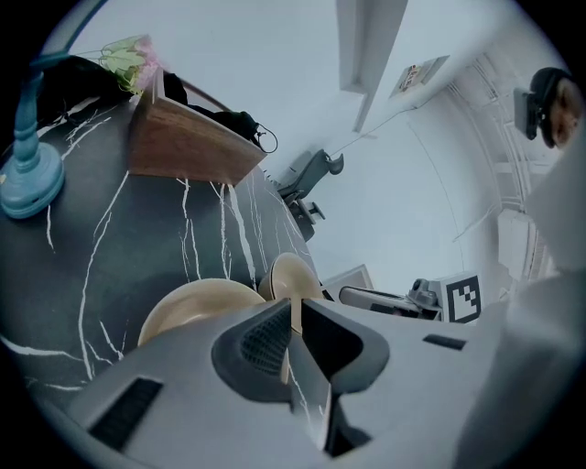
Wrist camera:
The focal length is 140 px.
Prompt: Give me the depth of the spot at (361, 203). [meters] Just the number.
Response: 1.497

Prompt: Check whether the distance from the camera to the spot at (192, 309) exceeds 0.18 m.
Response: no

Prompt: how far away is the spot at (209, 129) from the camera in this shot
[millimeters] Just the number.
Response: 125

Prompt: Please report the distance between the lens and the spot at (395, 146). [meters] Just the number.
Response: 1.207

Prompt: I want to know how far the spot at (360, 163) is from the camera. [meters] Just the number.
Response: 1.364

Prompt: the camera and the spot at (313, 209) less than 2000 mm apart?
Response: yes

